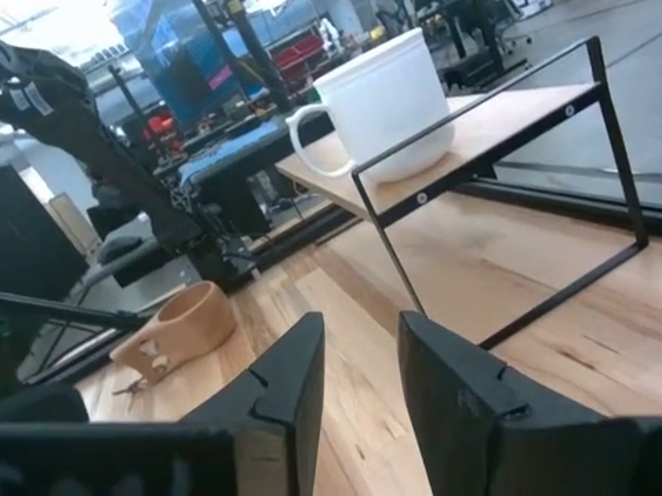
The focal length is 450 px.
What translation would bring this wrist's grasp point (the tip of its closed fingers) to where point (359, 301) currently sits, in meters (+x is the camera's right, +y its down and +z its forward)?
(0.025, 0.042, 0.405)

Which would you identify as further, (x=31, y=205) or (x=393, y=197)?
(x=31, y=205)

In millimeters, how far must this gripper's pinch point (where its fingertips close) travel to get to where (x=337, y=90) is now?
243

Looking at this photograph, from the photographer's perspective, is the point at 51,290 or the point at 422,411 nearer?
the point at 422,411

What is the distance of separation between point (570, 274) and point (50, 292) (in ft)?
12.728

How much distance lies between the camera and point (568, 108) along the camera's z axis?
0.336 metres

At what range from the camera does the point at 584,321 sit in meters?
0.339

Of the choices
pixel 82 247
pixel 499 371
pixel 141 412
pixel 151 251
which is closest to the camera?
pixel 499 371

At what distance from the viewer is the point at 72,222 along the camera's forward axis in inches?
146.66

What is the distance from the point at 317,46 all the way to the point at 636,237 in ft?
14.725

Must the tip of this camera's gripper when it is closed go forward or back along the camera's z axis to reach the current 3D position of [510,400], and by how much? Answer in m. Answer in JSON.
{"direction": "back", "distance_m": 0.045}

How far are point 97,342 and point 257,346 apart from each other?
35.7cm

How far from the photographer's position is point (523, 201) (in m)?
0.531

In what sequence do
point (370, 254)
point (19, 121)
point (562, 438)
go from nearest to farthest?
1. point (562, 438)
2. point (19, 121)
3. point (370, 254)

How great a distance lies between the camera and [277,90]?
1467 millimetres

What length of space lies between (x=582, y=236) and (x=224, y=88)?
31.13 inches

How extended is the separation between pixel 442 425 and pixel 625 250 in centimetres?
38.7

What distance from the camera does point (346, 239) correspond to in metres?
0.693

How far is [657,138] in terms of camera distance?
242.6 cm

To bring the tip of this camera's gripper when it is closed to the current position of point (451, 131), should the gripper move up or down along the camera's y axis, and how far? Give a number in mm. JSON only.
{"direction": "up", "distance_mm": 105}

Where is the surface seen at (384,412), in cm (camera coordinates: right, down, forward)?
(4.1, 12.8, 34.9)

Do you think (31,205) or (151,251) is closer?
(151,251)

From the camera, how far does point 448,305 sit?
432mm

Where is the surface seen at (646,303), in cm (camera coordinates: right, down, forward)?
(22.9, 4.1, 32.9)

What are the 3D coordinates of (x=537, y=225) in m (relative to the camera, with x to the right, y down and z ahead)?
(0.220, -0.024, 0.484)

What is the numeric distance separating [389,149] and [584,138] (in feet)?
9.613

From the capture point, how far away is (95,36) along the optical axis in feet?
11.571
